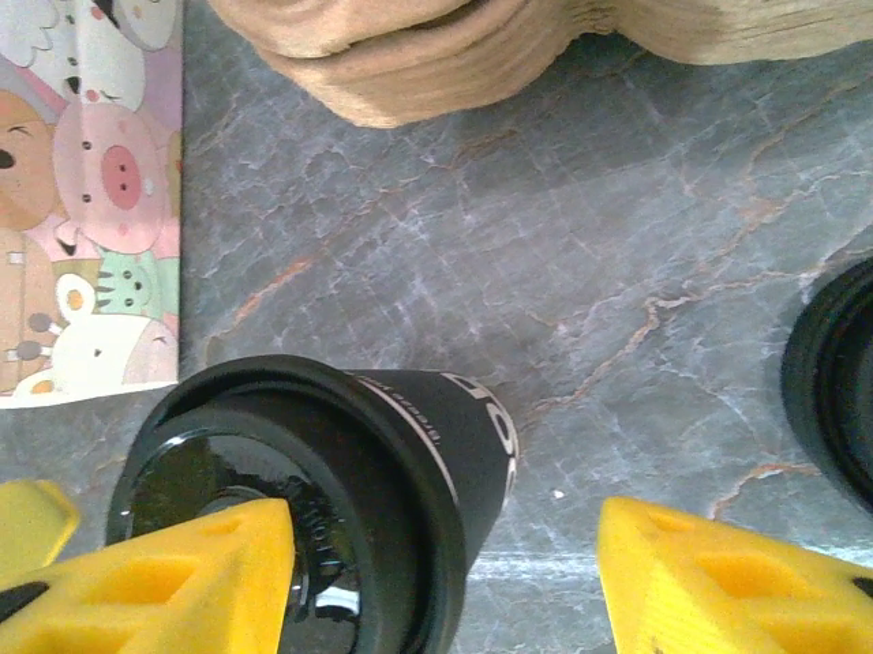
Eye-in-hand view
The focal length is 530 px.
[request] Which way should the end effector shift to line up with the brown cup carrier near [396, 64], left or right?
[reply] left
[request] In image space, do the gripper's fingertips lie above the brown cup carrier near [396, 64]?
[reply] no
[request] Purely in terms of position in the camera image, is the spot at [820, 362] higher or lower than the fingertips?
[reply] higher
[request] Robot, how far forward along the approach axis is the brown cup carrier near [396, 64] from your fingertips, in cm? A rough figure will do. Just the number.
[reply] 10
